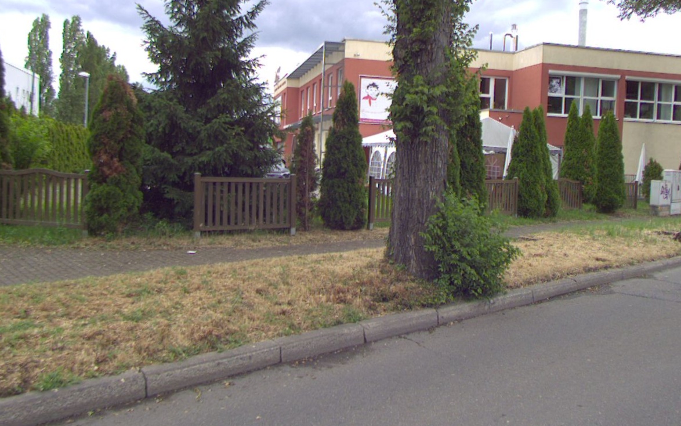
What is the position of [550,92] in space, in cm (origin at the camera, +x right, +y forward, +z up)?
(964, 2655, 534)

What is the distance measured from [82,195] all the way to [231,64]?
4.06 metres

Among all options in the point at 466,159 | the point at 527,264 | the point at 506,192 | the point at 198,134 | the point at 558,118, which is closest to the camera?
the point at 527,264

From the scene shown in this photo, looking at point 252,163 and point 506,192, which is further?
point 506,192

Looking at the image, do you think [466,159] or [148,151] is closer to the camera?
[148,151]

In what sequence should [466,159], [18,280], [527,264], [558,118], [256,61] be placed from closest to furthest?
1. [18,280]
2. [527,264]
3. [256,61]
4. [466,159]
5. [558,118]

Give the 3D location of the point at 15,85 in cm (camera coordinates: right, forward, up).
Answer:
(-3667, 6312, 1385)

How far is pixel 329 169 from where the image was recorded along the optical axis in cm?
1177

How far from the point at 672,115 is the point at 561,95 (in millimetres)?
5595

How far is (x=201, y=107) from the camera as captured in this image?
36.2 ft

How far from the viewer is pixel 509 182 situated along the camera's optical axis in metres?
16.6

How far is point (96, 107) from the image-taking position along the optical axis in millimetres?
9261

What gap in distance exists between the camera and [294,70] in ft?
117

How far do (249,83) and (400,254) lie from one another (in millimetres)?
5554

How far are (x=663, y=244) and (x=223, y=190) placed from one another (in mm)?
8657

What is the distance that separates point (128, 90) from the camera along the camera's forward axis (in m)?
11.2

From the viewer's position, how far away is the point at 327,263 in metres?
7.10

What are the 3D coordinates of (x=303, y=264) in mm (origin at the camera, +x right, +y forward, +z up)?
(-461, 7115, -601)

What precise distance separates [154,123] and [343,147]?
3.74m

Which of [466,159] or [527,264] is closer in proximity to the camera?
[527,264]

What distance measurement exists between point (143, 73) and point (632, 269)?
33.1 feet

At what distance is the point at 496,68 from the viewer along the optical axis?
2848 cm

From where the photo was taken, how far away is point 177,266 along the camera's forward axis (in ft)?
22.3
